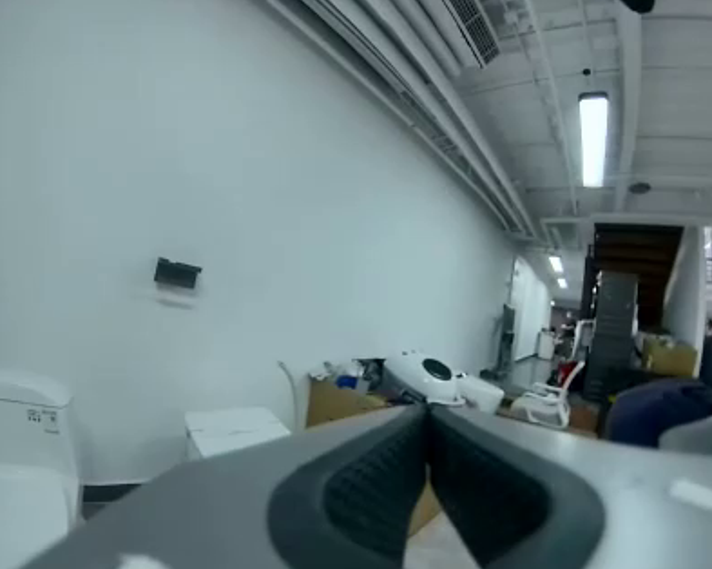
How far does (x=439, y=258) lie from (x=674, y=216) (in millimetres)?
3139

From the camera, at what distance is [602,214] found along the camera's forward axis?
2569mm

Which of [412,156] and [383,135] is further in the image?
[412,156]

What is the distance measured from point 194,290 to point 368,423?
53.24 inches

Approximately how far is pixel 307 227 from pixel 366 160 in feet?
2.295

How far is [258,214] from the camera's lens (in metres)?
1.398

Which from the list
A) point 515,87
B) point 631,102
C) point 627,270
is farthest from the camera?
point 627,270

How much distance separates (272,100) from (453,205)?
6.810 ft

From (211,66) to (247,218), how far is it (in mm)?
786

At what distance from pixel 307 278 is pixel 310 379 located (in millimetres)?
621

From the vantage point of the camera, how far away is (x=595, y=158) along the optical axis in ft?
5.152

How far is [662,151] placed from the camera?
135.2 cm

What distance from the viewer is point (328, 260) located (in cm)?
172.5

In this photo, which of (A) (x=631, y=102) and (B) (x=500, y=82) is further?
(B) (x=500, y=82)

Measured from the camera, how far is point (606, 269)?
3.122 metres

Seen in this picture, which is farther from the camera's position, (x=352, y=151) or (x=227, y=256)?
(x=352, y=151)

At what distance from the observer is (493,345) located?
3.981 metres

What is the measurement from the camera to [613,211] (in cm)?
258.7

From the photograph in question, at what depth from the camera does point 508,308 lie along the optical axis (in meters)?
4.029

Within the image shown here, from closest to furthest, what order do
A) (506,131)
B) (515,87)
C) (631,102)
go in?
(631,102)
(515,87)
(506,131)

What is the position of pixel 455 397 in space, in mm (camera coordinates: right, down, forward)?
(490, 593, 1277)

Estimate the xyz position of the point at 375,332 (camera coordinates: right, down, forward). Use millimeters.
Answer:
(145, 367, 2064)

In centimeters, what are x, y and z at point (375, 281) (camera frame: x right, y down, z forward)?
(14.6, -2.0, 202.5)
